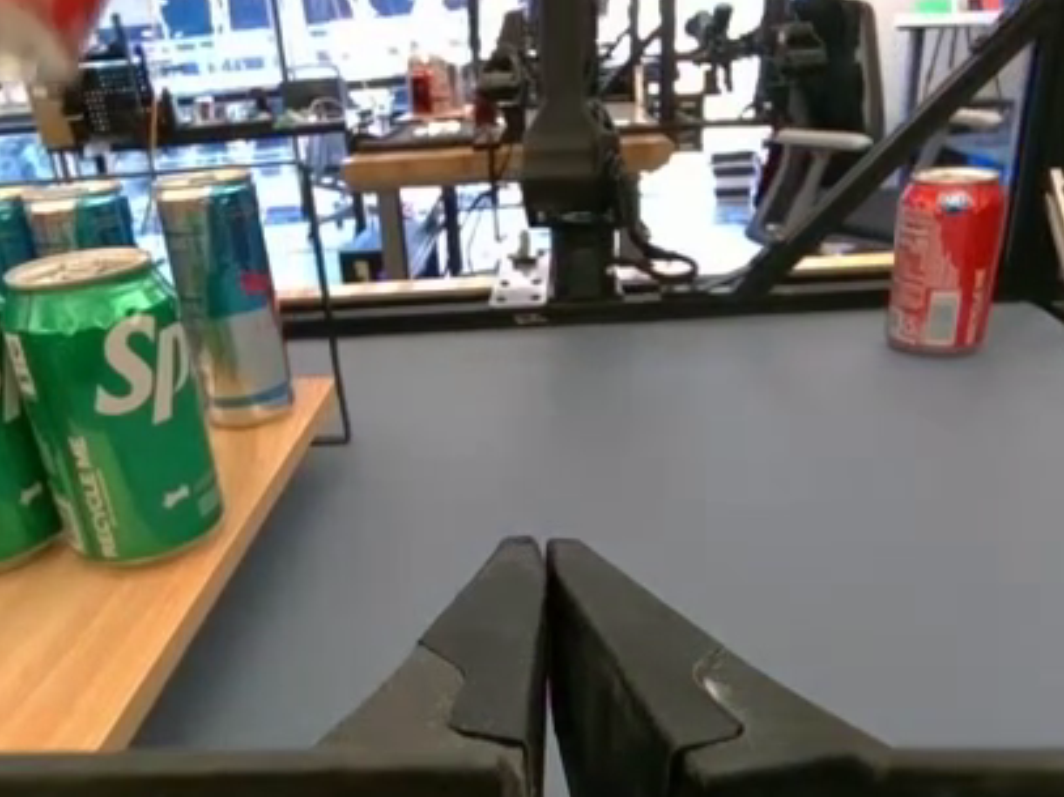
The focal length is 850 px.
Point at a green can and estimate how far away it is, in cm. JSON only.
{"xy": [98, 343], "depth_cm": 30.9}
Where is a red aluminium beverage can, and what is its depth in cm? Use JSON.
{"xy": [3, 9], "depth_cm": 24.9}
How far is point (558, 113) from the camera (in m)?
0.684
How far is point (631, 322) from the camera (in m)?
0.766
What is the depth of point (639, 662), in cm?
7.1
